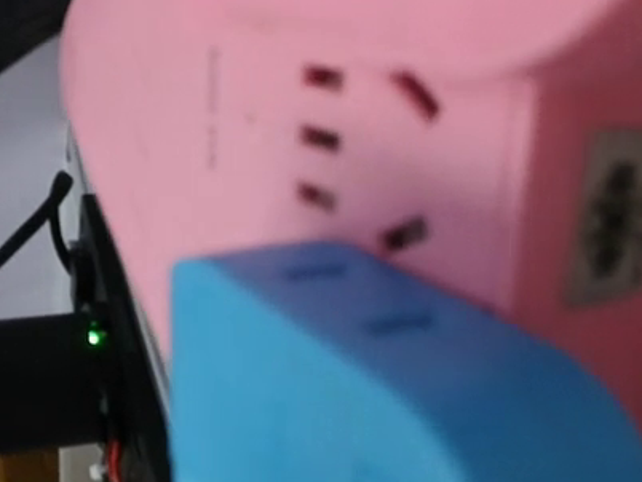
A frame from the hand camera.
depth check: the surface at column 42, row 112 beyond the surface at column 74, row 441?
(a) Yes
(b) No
a

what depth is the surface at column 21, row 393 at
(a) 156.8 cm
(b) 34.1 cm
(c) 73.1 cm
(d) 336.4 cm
b

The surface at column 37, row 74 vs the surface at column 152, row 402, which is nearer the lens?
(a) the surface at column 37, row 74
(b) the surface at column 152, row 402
b

